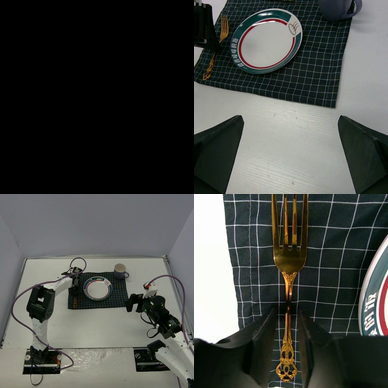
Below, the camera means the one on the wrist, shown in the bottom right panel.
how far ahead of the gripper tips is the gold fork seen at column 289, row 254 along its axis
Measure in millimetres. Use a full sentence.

Ignoring sideways offset, the gold fork seen at column 289, row 254 is ahead of the fingertips along the gripper's pointing direction by 20 millimetres.

